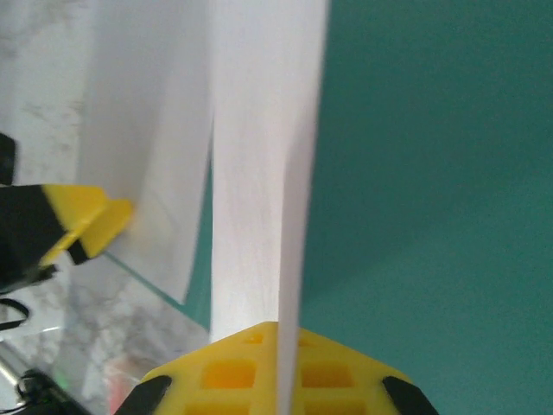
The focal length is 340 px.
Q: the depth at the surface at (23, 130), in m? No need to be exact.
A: 0.48 metres
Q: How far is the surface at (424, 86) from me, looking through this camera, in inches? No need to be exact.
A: 7 inches
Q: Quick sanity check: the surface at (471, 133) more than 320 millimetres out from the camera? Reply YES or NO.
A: NO
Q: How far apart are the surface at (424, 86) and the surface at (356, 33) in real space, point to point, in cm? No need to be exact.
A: 5 centimetres
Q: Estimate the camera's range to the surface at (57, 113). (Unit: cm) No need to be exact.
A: 42 centimetres
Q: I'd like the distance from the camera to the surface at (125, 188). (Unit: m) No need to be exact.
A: 0.34 metres
